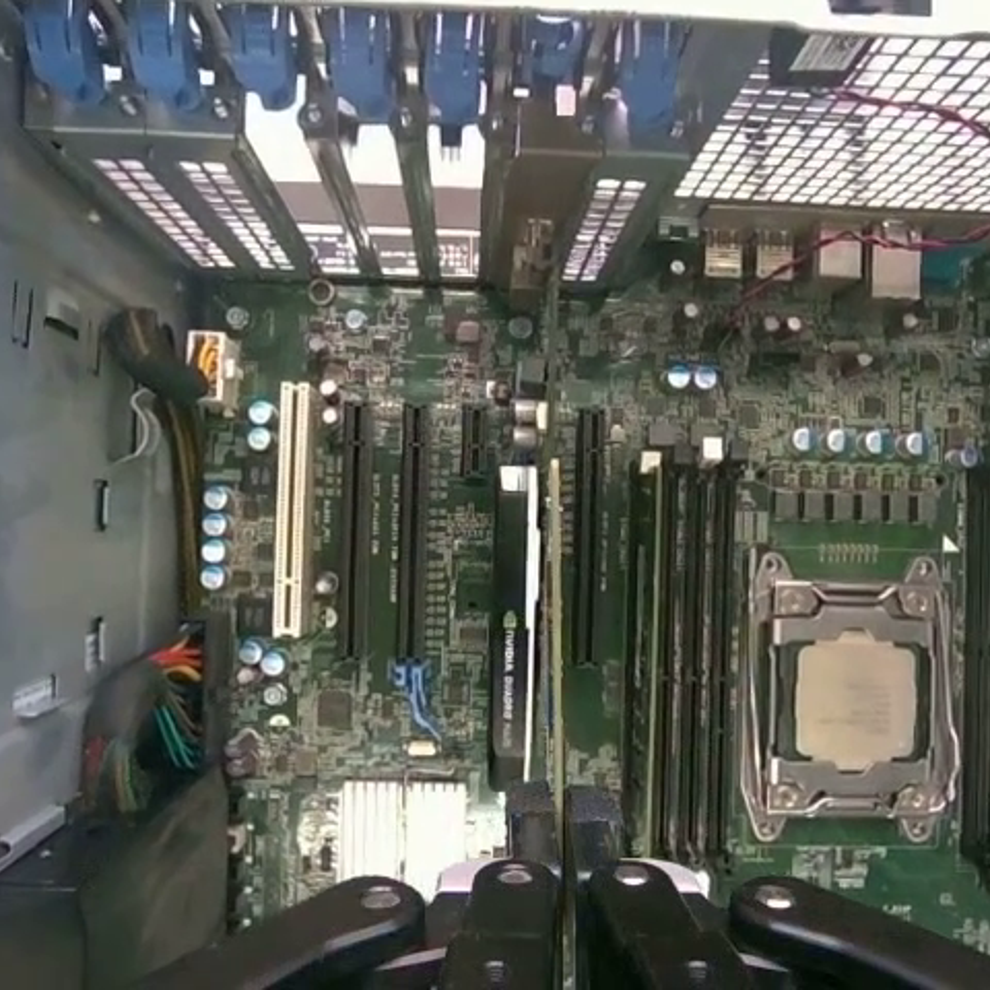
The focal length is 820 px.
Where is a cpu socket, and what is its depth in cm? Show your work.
Position in the image: (848, 731)
Edge pixels: (849, 584), (849, 815)
Span in pixels = 815 − 584 = 231 px
Physical span ≈ 8.2 cm
Depth = focal length × physical span ÷ span in pixels = 820 × 8.2 ÷ 231 = 29.1 cm
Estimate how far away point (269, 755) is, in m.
0.284
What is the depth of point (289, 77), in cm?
16.9
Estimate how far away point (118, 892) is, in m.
0.186
